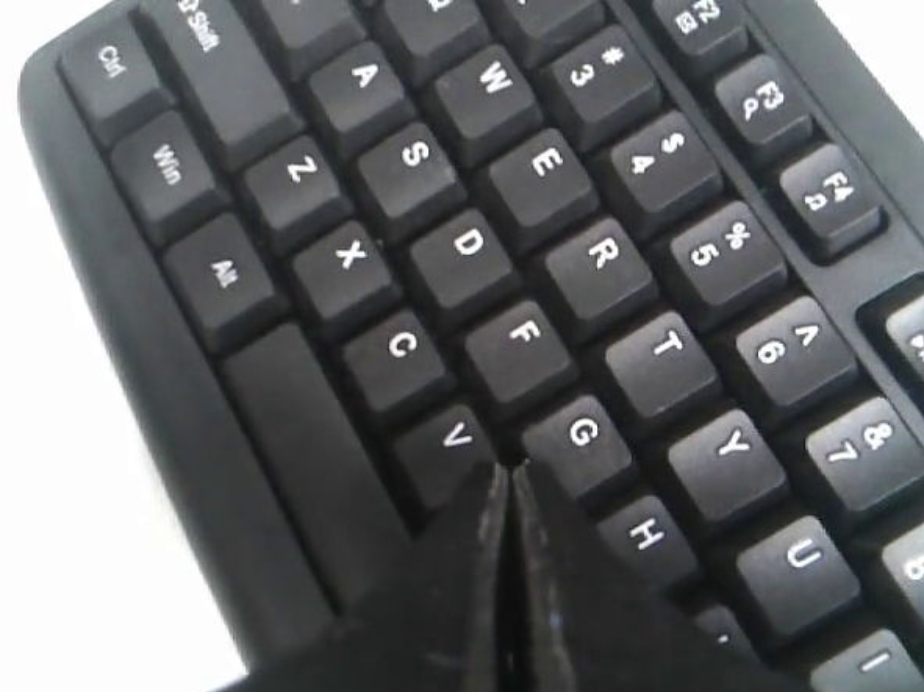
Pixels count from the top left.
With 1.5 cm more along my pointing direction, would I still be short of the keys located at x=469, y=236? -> yep
